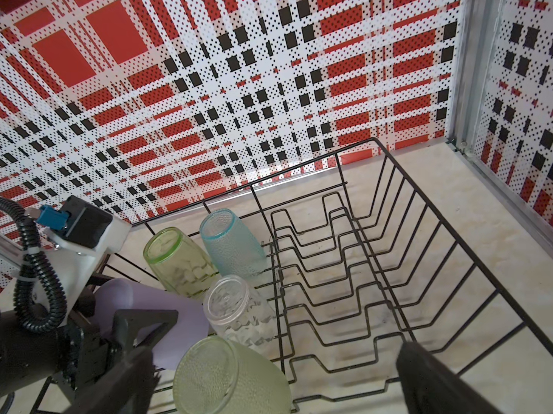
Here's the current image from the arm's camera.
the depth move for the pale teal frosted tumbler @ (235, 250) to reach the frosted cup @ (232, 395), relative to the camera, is closer
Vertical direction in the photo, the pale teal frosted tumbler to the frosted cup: down.
